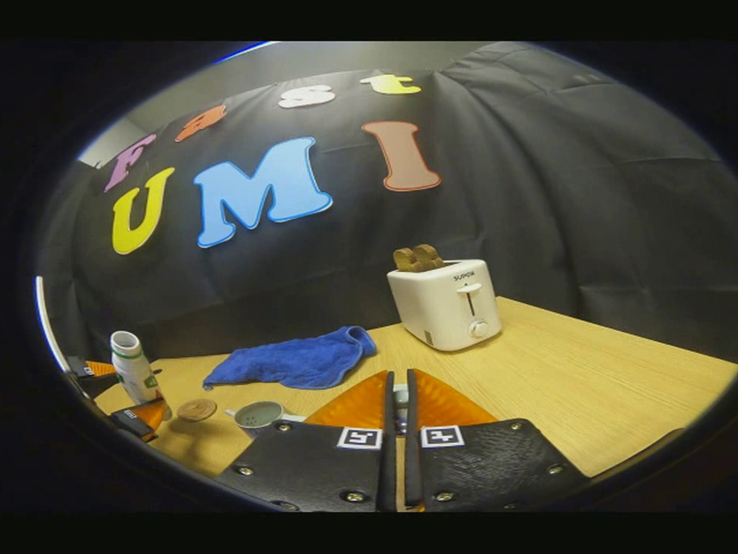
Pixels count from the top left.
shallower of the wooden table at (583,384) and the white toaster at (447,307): The wooden table
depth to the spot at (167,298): 61.7 centimetres
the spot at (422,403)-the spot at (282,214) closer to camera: The spot at (422,403)
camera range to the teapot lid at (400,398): 10.6 centimetres
